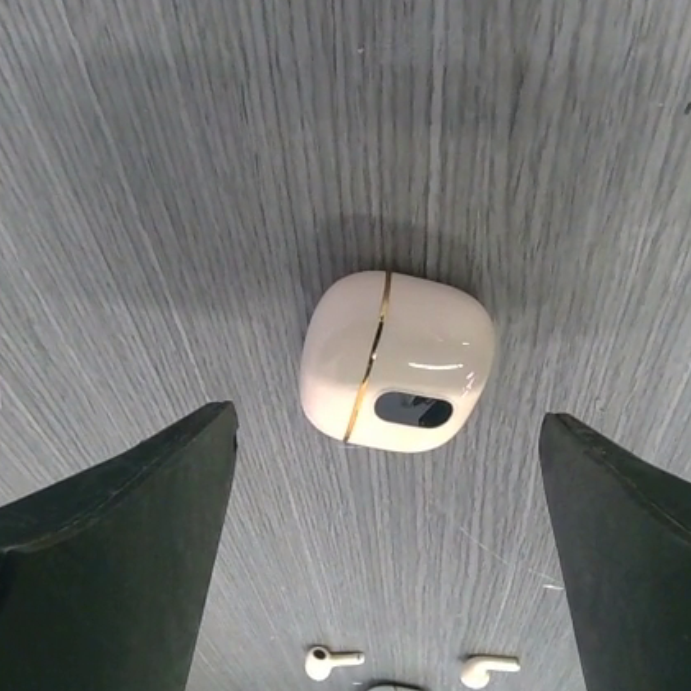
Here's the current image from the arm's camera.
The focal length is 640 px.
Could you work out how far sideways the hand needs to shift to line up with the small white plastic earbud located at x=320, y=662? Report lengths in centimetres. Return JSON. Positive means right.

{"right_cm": -3.9}

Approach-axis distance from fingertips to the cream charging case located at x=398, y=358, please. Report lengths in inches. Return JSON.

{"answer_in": 0.3}

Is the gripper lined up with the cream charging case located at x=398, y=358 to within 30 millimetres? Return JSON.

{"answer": true}

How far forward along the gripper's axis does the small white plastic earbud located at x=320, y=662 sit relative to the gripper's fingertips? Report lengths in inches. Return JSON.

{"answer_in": 0.4}

